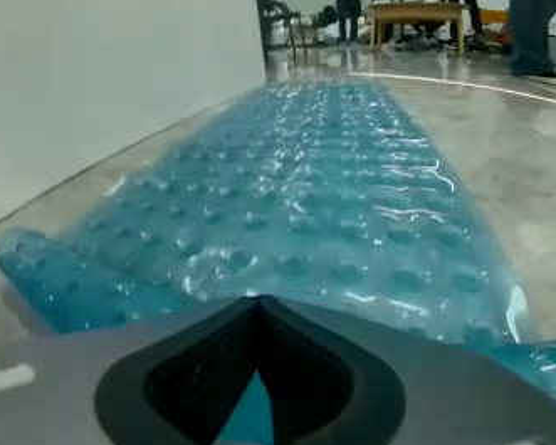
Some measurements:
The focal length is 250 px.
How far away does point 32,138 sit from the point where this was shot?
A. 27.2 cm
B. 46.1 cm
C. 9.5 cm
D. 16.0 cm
A.
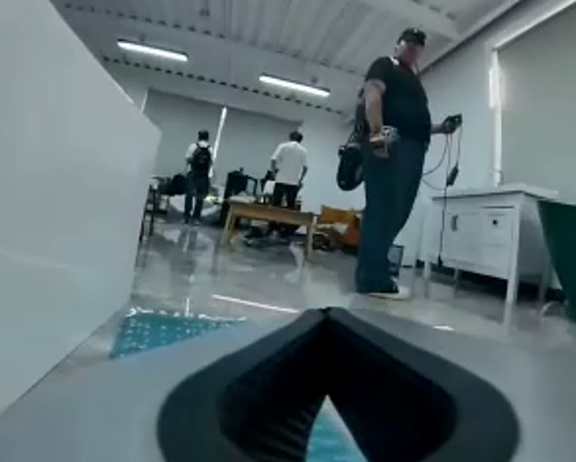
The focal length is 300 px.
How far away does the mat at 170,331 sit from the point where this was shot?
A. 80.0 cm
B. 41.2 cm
A.
